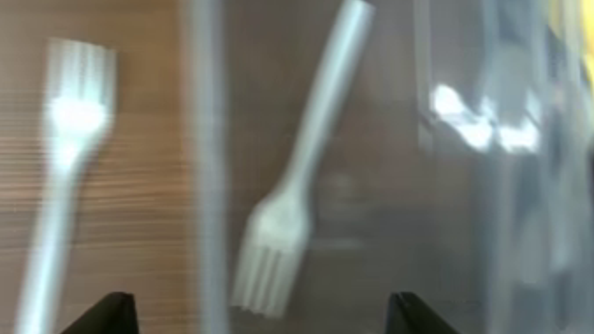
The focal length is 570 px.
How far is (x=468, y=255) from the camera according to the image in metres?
0.325

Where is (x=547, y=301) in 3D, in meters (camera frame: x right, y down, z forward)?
(0.140, 0.074, 0.333)

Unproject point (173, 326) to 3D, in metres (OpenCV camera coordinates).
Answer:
(-0.065, 0.083, 0.303)

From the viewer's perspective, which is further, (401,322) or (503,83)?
(503,83)

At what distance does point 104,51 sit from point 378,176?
16.0cm

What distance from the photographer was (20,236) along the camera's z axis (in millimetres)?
288

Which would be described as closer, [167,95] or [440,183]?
[167,95]

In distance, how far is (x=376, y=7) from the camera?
1.013ft

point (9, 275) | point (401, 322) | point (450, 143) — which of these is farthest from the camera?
point (450, 143)

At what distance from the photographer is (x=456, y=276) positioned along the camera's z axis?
1.064 feet

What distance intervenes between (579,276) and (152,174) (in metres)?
0.244

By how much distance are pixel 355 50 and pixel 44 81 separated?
0.541 feet

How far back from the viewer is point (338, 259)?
31.4cm

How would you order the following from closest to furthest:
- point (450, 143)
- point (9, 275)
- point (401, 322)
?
point (401, 322), point (9, 275), point (450, 143)

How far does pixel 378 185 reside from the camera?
315 millimetres

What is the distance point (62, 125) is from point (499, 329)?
0.261 m

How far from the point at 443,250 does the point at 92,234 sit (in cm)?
18.9

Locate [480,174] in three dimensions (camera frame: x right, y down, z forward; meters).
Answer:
(0.101, 0.004, 0.323)

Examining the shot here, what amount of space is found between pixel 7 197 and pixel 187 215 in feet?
0.301

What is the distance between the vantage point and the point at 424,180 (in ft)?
1.045

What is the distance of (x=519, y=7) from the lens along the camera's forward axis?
319mm

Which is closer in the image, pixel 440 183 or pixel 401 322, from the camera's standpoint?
pixel 401 322

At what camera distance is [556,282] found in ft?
1.091
